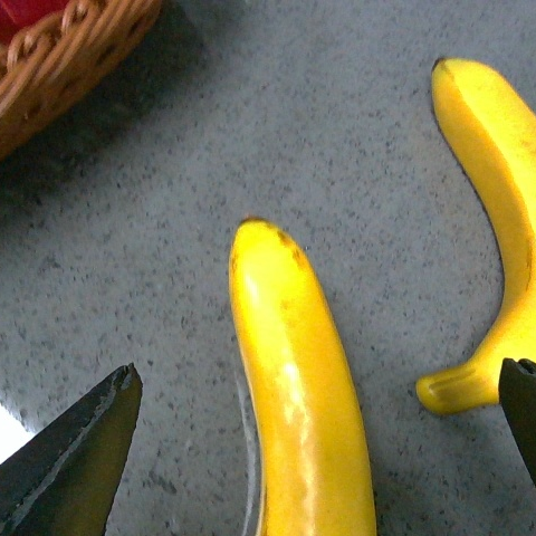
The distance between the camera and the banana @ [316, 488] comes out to 13 centimeters.
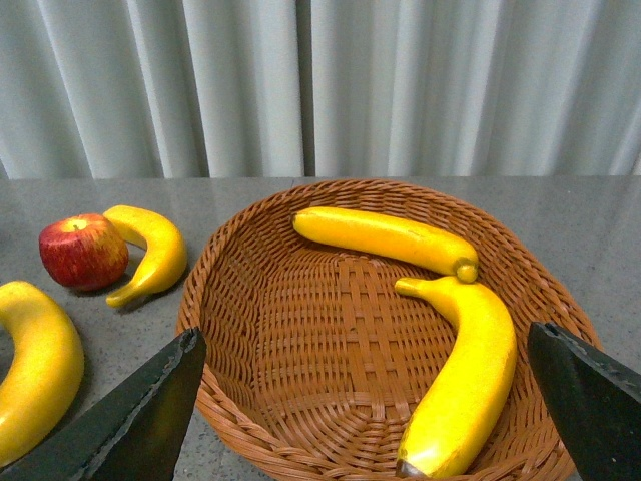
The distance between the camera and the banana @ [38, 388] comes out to 24 centimeters.
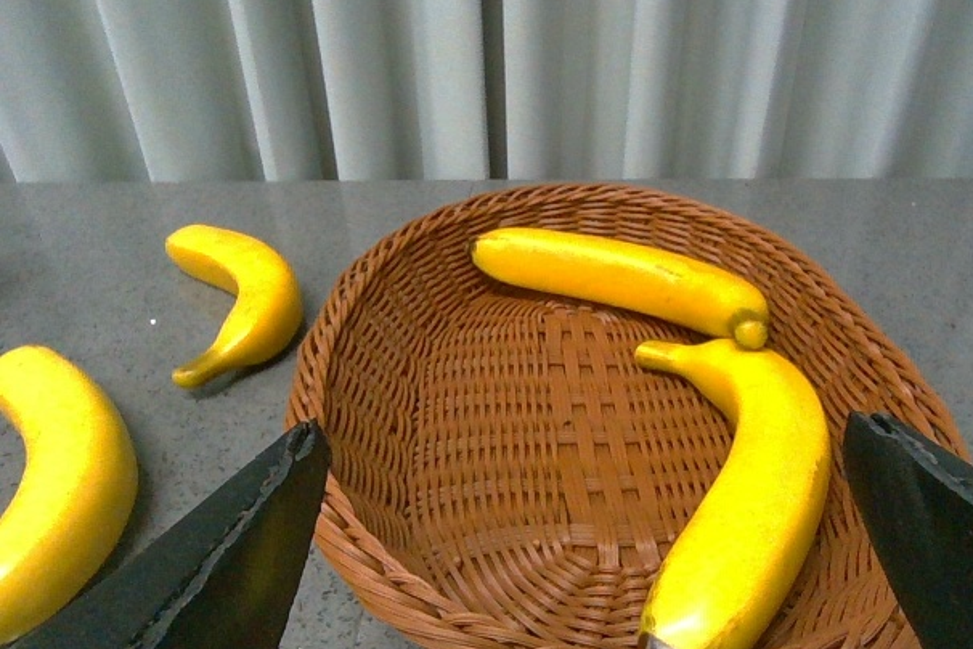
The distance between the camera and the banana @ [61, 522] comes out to 24 centimeters.
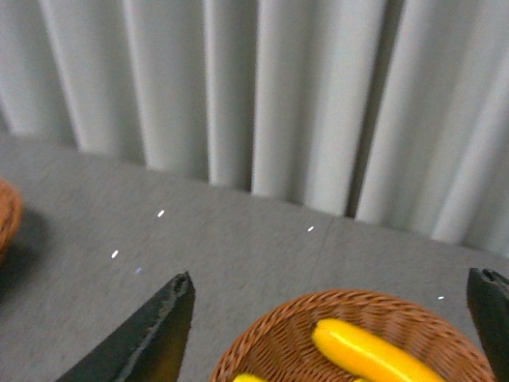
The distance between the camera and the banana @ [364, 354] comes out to 35 centimeters.
